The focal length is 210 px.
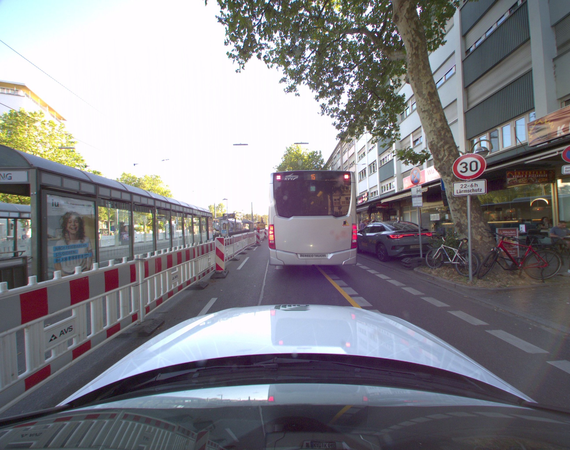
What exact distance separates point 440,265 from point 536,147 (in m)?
4.69

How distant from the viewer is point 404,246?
7851 mm

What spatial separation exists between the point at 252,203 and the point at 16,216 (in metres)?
48.5

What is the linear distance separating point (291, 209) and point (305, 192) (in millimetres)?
601

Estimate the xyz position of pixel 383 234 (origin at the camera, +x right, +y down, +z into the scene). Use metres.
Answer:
(3.75, 0.44, 8.46)

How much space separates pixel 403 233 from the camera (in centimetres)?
791

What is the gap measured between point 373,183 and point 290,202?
21.5 m

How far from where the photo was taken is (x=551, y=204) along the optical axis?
812cm

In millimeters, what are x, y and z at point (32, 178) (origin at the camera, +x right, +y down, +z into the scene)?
(-4984, -861, 4139)

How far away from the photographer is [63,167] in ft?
16.1

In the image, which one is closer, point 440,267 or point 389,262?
point 440,267

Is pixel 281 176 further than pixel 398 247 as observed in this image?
No

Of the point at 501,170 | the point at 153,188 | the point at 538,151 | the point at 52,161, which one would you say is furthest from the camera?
the point at 153,188

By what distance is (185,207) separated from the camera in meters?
11.3

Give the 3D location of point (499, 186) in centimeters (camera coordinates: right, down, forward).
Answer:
(986, -171, 998)

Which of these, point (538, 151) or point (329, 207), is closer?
point (329, 207)

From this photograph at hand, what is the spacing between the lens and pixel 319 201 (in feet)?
19.4

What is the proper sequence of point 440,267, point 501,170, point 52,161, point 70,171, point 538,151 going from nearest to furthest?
point 52,161 < point 70,171 < point 440,267 < point 538,151 < point 501,170

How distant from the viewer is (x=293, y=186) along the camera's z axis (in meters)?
6.05

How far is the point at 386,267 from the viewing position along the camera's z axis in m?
7.56

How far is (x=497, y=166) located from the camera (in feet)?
26.3

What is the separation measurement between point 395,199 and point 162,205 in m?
17.6

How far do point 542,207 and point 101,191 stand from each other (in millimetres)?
15647
